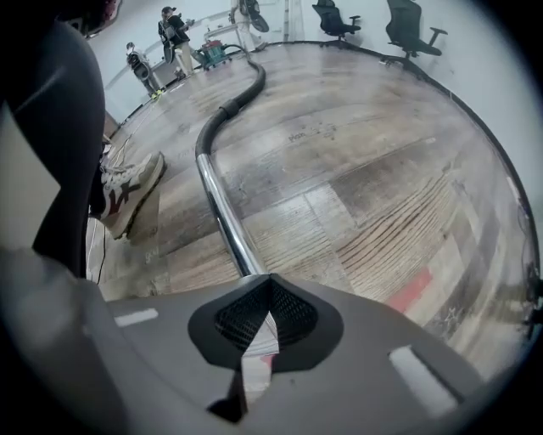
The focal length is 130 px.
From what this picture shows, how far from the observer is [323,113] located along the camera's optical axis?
258mm

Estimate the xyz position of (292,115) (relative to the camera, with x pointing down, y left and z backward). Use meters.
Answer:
(-0.246, -0.050, -0.273)

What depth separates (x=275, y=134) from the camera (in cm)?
25.9

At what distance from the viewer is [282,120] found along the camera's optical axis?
27.3 cm

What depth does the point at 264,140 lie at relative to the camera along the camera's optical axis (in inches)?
10.22

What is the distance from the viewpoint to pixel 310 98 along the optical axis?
29.2 cm

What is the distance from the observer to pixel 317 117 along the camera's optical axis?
0.259 m

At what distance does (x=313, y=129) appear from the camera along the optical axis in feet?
0.801

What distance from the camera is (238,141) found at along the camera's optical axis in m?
0.274

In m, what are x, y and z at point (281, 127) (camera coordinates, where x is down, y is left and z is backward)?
(-0.200, -0.020, -0.264)

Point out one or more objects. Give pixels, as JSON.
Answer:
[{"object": "tube", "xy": [223, 212]}]
